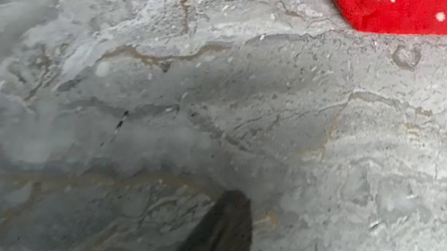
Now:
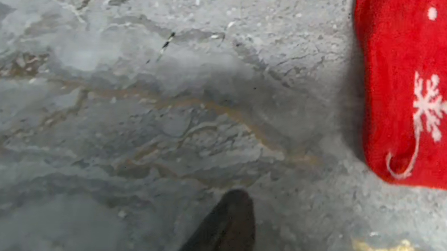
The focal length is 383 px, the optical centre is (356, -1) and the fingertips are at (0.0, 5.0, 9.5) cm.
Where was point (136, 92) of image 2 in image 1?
[92, 177]
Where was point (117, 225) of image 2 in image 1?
out of view
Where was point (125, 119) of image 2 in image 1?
[82, 206]
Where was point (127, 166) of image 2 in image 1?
out of view
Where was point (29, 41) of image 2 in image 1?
out of view
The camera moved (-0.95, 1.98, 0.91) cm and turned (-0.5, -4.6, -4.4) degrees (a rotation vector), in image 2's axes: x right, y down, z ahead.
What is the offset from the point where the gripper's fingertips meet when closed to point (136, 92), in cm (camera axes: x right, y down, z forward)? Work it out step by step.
Match in image 1: (92, 177)
Lens distortion: small, but non-square pixels can throw off triangulation
Depth ~ 13.0 cm
Right of the camera ~ -7.5 cm
Down from the camera ~ 3.0 cm
Offset = (right, down, depth) - fingertips = (-7.5, 3.0, 13.0) - (0.0, 5.0, 9.5) = (-7.5, -2.0, 3.5) cm
Would the fingertips close on that exact spot? no
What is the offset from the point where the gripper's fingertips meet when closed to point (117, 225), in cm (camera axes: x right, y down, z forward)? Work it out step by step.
Match in image 1: out of view, so can't triangulate
Depth ~ 11.8 cm
Right of the camera ~ -7.4 cm
Down from the camera ~ 6.6 cm
Offset = (right, down, depth) - fingertips = (-7.4, 6.6, 11.8) - (0.0, 5.0, 9.5) = (-7.4, 1.6, 2.3) cm
Would the fingertips close on that exact spot? no
